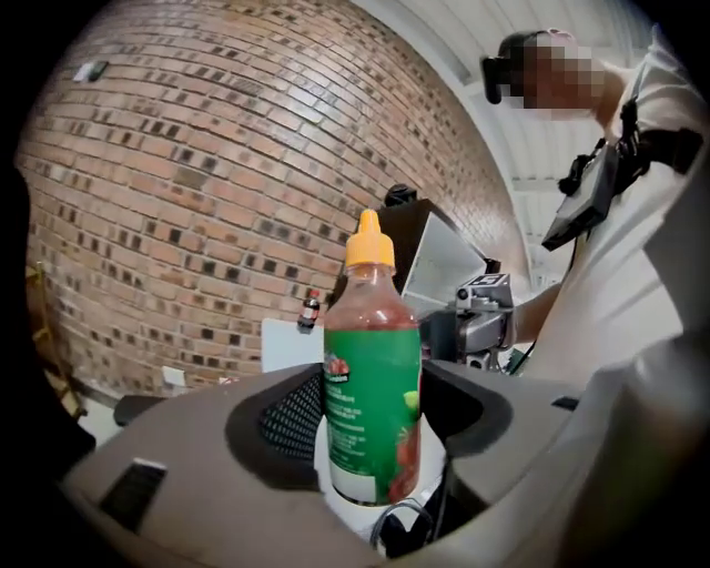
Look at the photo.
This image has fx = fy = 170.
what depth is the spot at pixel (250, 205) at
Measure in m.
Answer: 0.425 m
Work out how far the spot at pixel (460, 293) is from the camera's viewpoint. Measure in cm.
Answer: 23.1 cm
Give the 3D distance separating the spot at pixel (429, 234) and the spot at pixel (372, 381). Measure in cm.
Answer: 47.6 cm
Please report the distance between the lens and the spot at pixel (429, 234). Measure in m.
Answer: 0.477 m
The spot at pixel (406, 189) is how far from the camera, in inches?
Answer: 17.4 in
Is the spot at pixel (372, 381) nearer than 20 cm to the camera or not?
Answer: yes
